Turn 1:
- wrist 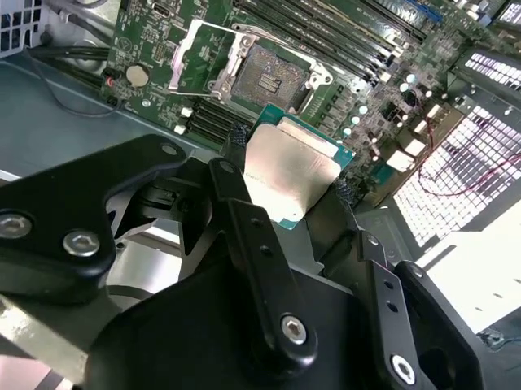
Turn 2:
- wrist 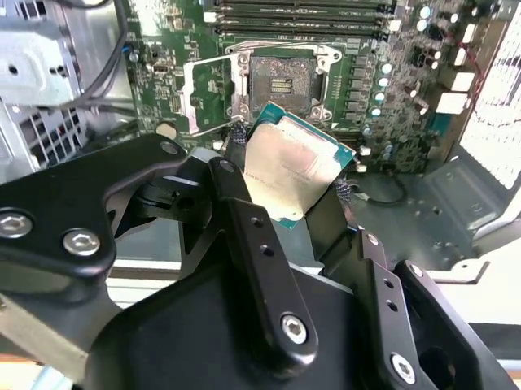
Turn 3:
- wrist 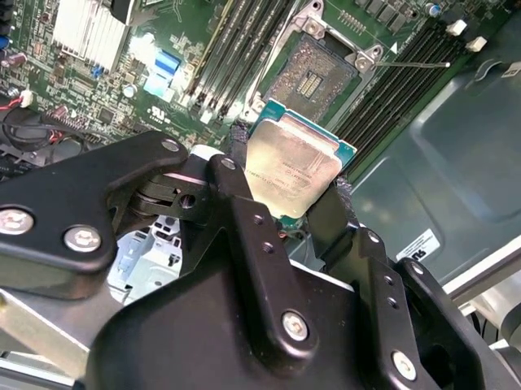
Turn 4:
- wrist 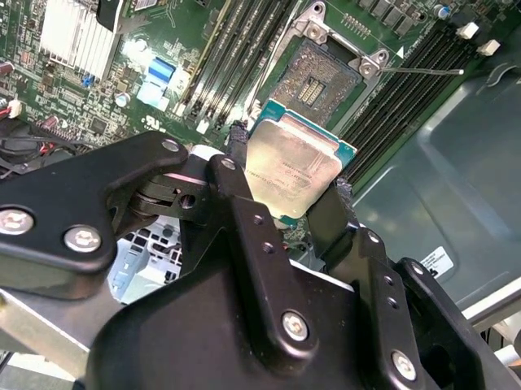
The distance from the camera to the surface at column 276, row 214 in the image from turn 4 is 15.8 centimeters.
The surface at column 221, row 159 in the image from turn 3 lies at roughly 11.1 centimeters from the camera.
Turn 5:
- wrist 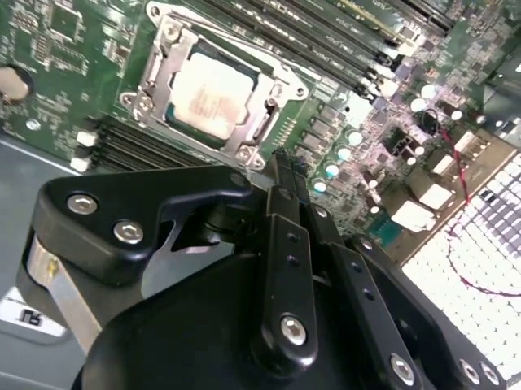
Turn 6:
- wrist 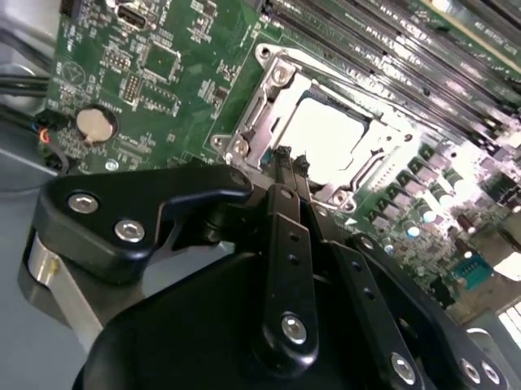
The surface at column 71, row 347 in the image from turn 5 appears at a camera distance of 14.0 centimeters.
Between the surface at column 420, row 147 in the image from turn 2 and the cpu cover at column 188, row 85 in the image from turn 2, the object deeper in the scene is the surface at column 420, row 147 in the image from turn 2.
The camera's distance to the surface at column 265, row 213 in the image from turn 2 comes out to 9.3 centimeters.
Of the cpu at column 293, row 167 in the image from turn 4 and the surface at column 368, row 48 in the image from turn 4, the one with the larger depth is the surface at column 368, row 48 in the image from turn 4.
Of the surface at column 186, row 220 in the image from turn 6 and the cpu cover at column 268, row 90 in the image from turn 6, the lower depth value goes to the surface at column 186, row 220 in the image from turn 6.
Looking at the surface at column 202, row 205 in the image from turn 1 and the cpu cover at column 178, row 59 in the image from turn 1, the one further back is the cpu cover at column 178, row 59 in the image from turn 1.
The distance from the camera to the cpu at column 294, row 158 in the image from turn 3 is 14.0 centimeters.
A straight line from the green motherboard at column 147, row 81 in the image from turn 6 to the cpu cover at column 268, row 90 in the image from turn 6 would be 6.5 centimeters long.
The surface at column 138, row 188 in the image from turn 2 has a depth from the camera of 9.8 centimeters.
